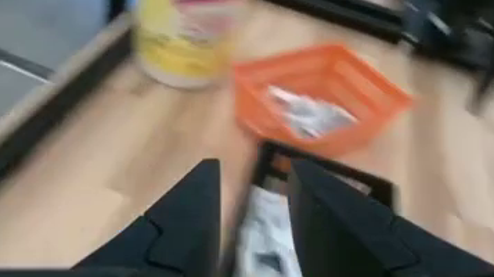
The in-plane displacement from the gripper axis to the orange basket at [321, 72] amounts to 4.3 in to the right and 3.4 in down.
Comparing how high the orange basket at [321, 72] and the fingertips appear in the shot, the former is higher.
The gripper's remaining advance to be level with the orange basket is 15.8 in.
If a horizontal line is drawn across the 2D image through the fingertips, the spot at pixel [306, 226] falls below it.
